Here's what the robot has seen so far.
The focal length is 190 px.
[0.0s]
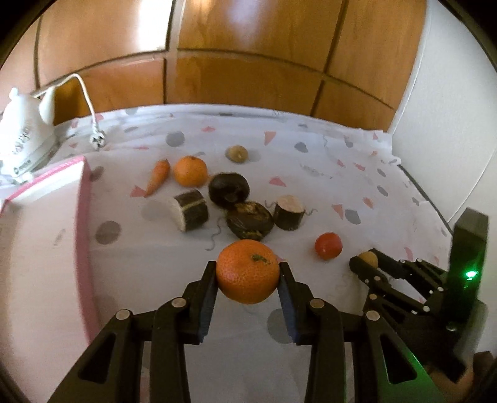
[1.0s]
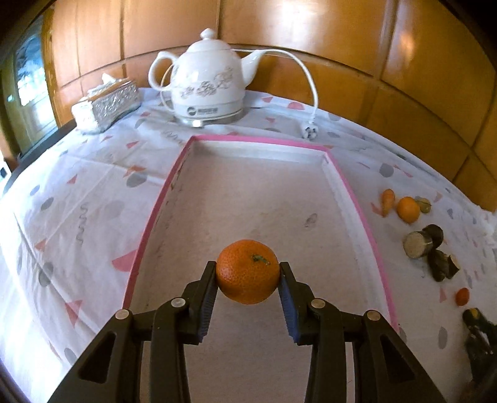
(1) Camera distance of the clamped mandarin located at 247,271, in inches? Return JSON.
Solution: {"result_in": 4}
